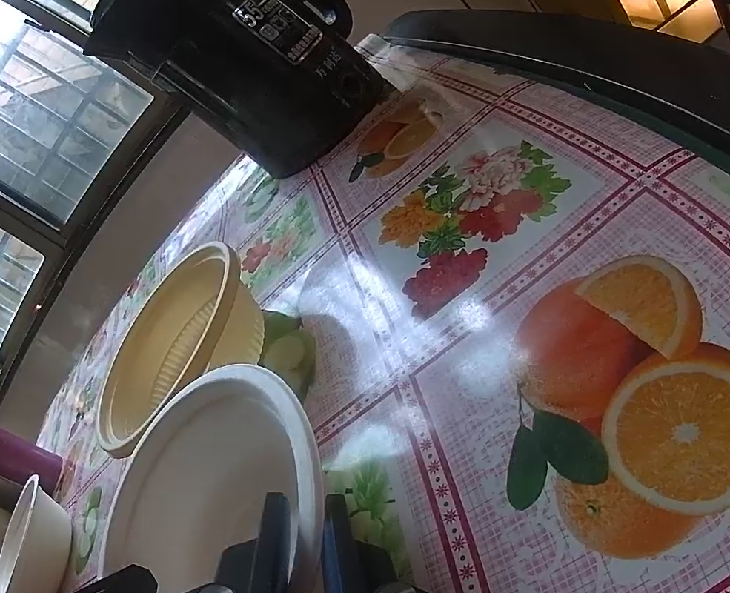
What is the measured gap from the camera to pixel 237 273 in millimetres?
231

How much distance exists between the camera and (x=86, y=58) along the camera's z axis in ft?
3.59

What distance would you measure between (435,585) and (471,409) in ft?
0.18

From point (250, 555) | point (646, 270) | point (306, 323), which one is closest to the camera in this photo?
point (250, 555)

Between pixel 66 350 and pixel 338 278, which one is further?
pixel 66 350

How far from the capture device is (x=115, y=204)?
3.668 feet

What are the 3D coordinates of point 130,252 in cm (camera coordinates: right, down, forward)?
(-66.1, -15.1, 119.1)

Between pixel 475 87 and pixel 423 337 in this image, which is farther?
pixel 475 87

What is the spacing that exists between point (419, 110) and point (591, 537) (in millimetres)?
283

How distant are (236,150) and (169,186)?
20.3 centimetres

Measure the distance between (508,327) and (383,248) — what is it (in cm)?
9.5

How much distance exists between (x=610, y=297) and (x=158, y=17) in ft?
1.19

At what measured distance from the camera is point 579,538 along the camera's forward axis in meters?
0.09

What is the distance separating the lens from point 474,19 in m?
0.34

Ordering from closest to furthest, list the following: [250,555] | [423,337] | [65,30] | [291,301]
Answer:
[250,555]
[423,337]
[291,301]
[65,30]

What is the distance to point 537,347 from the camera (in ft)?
0.45

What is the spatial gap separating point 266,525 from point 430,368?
88 millimetres

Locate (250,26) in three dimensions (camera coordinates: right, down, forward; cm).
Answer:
(-7.9, -21.9, 30.9)

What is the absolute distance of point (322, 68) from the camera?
34.5 cm

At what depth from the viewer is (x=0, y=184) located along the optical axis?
1121 millimetres

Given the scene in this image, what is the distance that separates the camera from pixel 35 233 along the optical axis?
1.21 meters

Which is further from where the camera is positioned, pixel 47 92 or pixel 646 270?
pixel 47 92

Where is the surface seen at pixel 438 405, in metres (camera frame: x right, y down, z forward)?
(0.026, 0.036, 0.152)
